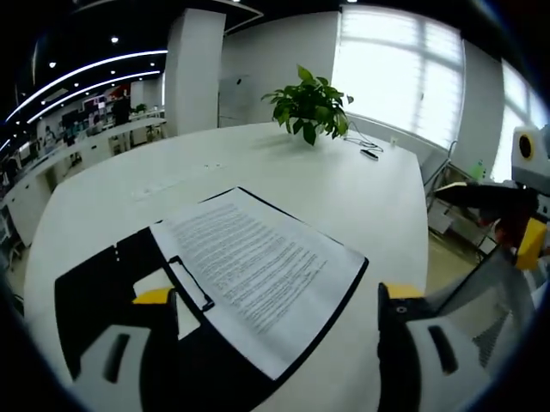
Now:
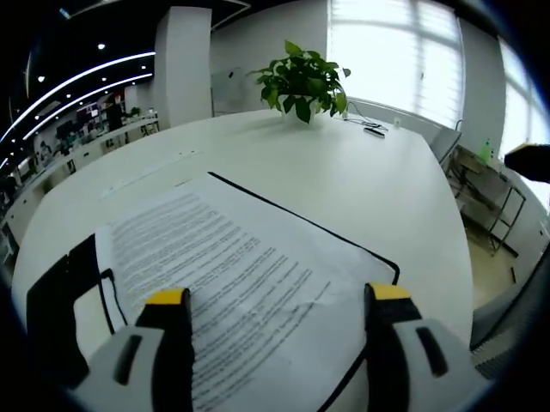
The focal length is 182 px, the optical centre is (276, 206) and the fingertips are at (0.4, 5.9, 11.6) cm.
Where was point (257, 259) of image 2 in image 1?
[285, 249]
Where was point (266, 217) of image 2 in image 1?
[288, 224]
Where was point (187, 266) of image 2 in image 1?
[242, 251]
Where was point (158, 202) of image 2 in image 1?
[206, 209]
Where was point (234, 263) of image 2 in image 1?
[272, 250]
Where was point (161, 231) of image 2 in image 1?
[218, 229]
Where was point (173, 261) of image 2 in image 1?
[232, 248]
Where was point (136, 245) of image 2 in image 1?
[200, 238]
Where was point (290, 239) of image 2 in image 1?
[304, 239]
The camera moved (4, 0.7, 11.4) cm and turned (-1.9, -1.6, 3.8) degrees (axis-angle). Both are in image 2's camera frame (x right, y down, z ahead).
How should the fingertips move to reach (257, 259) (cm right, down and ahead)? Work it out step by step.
Same point in image 1: (285, 249)
Lens distortion: small
With the camera's turn undone = (285, 249) rotated by (1.9, 1.6, -3.8) degrees = (293, 242)
Parallax in x = 293 − 257 = 36 px
Pixels from centre = 293 − 276 = 17 px
Depth = (focal length × move right − pixels from centre × move ahead) ÷ parallax = (182 × 4 − 17 × 11.4) ÷ 36 = (728 − 193.8) ÷ 36 = 534.2 ÷ 36 = 14.8 cm
Right of the camera ≈ -1.7 cm
Down from the camera ≈ 4.5 cm
From the fingertips = (right, down, depth) − fingertips = (-1.7, 4.5, 14.8) − (0.4, 5.9, 11.6) = (-2.1, -1.4, 3.2) cm
Between the fingers? no
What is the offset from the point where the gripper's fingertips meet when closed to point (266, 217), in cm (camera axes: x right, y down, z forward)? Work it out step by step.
Same point in image 1: (288, 224)
Lens distortion: small
With the camera's turn undone = (288, 224) rotated by (1.9, 1.6, -3.8) degrees = (294, 217)
Parallax in x = 294 − 266 = 28 px
Pixels from centre = 294 − 276 = 18 px
Depth = (focal length × move right − pixels from centre × move ahead) ÷ parallax = (182 × 4 − 18 × 11.4) ÷ 28 = (728 − 205.2) ÷ 28 = 522.8 ÷ 28 = 18.7 cm
Right of the camera = (x − centre x) × depth ÷ focal length = (266 − 276) × 18.7 ÷ 182 = -1.0 cm
Down from the camera = (y − centre y) × depth ÷ focal length = (217 − 206) × 18.7 ÷ 182 = 1.1 cm
From the fingertips = (right, down, depth) − fingertips = (-1.0, 1.1, 18.7) − (0.4, 5.9, 11.6) = (-1.4, -4.8, 7.1) cm
Between the fingers? no
